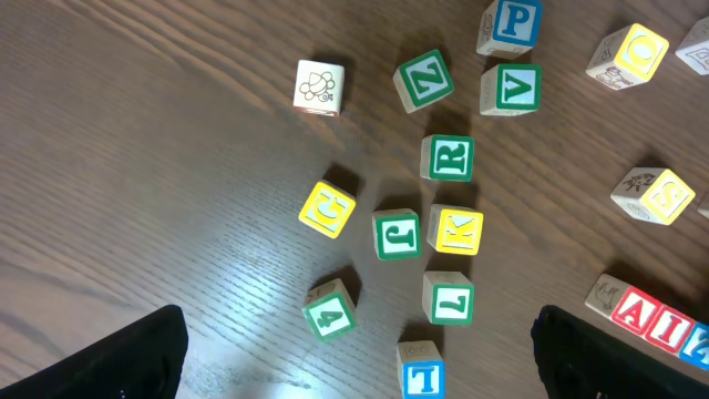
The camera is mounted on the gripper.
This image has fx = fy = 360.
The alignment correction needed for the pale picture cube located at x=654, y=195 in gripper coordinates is 209 mm right and 35 mm down.
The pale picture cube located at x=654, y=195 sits 263 mm from the gripper's fingertips.
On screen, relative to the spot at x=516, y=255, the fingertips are lower.
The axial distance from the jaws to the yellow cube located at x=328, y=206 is 148 mm.
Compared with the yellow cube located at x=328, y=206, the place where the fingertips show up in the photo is lower.
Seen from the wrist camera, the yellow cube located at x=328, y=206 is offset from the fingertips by 19 mm left.
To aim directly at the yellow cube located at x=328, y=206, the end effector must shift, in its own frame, down.
